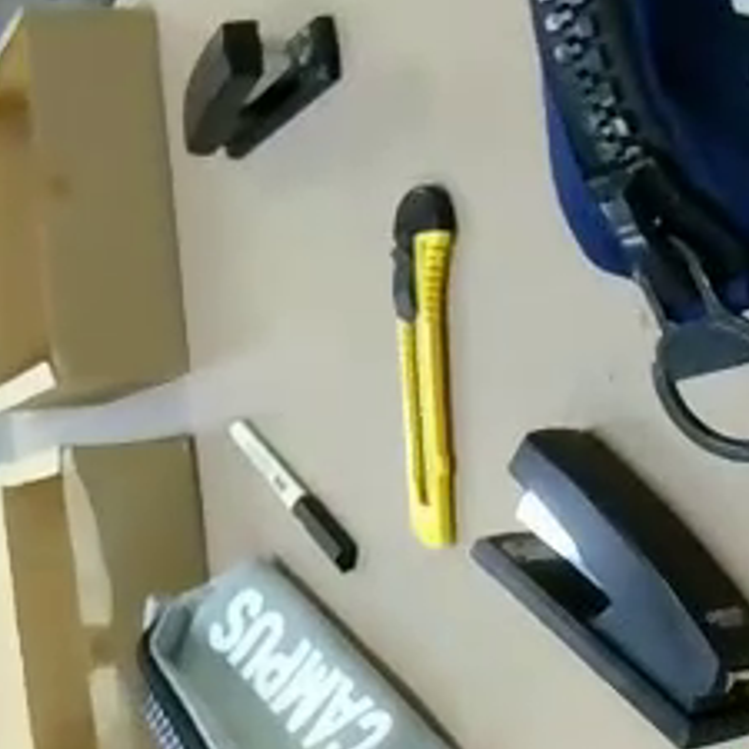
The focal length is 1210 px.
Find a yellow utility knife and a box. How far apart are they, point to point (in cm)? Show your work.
Yellow utility knife: pixel (427, 228), depth ≈ 47.4 cm
Box: pixel (64, 284), depth ≈ 71.3 cm
Gap in the image plane ≈ 19.1 cm
Depth gap = 71.3 - 47.4 = 23.9 cm
Straight-line distance = sqrt(gap in the image plane^2 + depth gap^2) = sqrt(19.1^2 + 23.9^2) = 30.6 cm
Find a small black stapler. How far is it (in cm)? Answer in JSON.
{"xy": [234, 111], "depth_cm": 56.7}
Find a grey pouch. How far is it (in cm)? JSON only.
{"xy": [294, 744], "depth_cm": 54.1}
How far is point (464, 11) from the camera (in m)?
0.445
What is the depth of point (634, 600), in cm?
35.9
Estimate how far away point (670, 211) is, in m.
0.256
